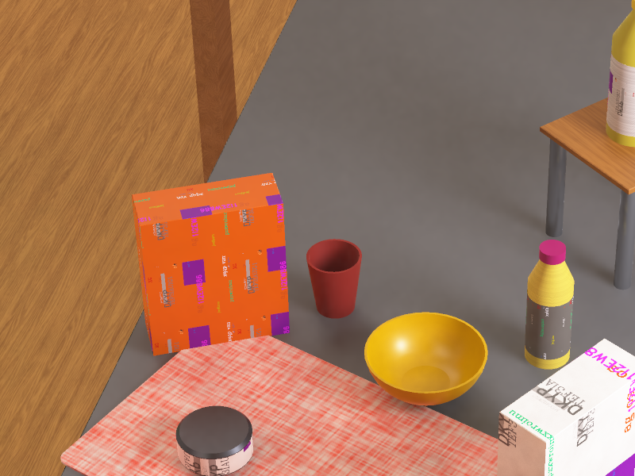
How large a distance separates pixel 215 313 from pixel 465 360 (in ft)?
0.979

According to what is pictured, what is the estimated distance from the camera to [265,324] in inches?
93.39

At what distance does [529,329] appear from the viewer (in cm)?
230.6

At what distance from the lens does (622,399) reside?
1.998m

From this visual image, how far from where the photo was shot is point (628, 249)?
2.396 m

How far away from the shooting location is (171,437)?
2248mm

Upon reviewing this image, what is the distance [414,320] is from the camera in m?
2.330

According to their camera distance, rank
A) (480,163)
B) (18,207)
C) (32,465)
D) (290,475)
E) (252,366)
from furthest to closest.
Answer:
(18,207) > (32,465) > (480,163) > (252,366) > (290,475)

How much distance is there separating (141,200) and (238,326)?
7.92 inches

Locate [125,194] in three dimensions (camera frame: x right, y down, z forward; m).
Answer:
(-0.363, -0.082, 3.778)

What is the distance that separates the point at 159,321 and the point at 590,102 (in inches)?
29.95

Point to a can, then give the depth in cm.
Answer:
(214, 441), 219.0 cm

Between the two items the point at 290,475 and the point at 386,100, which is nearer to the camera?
the point at 290,475

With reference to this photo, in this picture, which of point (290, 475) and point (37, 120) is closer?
point (290, 475)

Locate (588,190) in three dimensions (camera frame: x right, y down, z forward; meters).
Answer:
(0.353, -0.063, 2.598)

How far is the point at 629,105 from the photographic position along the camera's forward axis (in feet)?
7.746

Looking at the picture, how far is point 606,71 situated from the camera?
2.820 m

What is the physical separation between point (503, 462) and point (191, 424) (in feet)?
1.283

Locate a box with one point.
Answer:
(212, 262)
